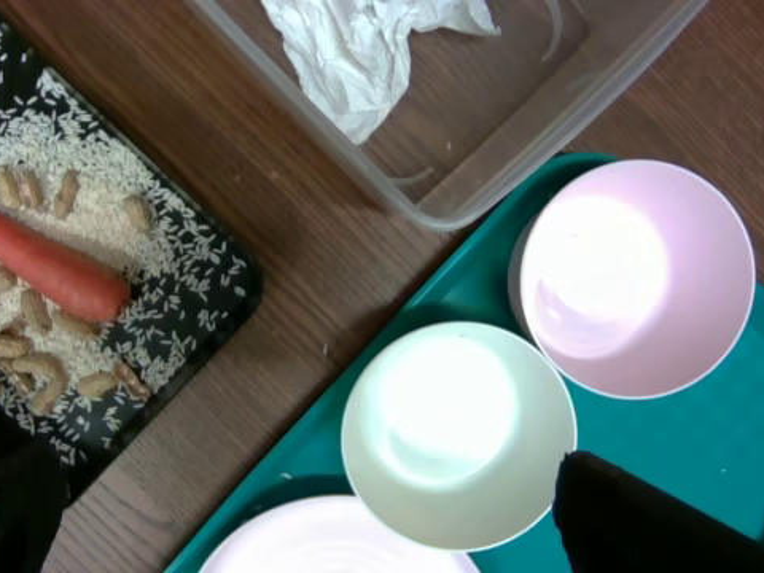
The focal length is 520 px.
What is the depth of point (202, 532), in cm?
30.6
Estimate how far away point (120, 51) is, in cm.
29.5
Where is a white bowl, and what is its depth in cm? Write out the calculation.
Position in the image: (460, 414)
Endpoints: (412, 540), (501, 330)
Apparent size = √((501 − 412)² + (540 − 330)²) = 228 px
Actual size ≈ 11.7 cm
Distance = focal length × actual size ÷ apparent size = 520 × 11.7 ÷ 228 = 26.7 cm
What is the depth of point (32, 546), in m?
0.085
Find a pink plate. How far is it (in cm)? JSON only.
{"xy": [319, 534], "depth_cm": 30.6}
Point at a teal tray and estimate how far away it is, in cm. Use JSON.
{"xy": [718, 443], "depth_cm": 30.8}
